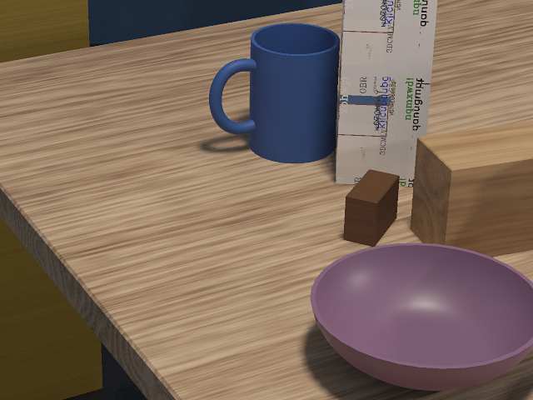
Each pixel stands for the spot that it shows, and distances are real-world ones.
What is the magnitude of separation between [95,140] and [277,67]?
0.17 m

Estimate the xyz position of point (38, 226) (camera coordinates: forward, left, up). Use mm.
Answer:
(1028, 163, -19)

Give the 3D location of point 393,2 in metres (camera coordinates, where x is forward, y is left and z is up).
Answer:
(1.026, -0.091, 0.142)

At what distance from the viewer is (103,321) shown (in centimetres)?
93.6

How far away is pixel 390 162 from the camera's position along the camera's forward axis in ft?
3.56

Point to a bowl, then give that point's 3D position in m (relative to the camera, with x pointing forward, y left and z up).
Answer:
(425, 314), at (0.925, -0.103, -0.074)

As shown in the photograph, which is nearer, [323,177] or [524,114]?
[323,177]

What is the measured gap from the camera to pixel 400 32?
1037 mm

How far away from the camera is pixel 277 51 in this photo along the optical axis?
1.15 m

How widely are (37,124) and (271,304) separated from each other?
0.33 m

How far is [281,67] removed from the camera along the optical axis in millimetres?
1090

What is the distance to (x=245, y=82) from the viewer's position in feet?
4.16

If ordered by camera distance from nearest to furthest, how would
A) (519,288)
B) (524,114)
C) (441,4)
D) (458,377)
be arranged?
(458,377)
(519,288)
(524,114)
(441,4)

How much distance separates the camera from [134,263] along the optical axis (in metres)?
0.98

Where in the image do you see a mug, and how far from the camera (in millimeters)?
(286, 92), 1099 millimeters

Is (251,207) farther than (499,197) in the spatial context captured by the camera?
Yes

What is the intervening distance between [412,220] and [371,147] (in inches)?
3.11

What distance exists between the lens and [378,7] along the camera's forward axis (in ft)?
3.38

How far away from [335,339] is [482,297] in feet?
0.42
